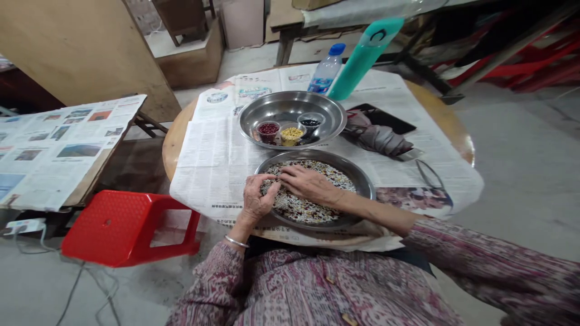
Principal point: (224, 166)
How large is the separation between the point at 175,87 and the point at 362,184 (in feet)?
7.311

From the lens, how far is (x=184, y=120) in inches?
23.78

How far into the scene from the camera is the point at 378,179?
352mm

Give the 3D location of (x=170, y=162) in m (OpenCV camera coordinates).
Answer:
(-0.186, -0.017, 0.502)

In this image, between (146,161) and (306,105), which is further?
(146,161)

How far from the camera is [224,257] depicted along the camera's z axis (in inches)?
10.95

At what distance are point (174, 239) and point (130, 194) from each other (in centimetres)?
55.3

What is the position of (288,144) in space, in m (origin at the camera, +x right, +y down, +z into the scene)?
(0.185, -0.084, 0.414)

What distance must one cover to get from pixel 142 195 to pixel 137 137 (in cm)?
123.3

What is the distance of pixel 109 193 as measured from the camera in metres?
0.592

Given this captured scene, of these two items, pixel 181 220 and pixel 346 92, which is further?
pixel 181 220

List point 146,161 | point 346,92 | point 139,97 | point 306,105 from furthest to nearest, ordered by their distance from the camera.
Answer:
point 146,161 > point 139,97 > point 346,92 > point 306,105

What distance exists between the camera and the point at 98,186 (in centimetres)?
77.2

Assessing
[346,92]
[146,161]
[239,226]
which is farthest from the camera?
[146,161]

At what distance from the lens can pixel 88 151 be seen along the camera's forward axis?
29.10 inches

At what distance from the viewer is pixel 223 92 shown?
2.080 ft

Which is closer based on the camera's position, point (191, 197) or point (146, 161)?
point (191, 197)

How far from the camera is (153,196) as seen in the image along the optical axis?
0.558 m

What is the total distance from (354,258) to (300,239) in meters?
0.155

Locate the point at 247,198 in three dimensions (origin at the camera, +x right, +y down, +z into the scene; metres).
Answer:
(0.053, 0.093, 0.321)

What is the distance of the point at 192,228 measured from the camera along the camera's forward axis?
760mm

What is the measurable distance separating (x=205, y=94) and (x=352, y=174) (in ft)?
2.226

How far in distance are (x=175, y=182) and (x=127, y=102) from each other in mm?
877
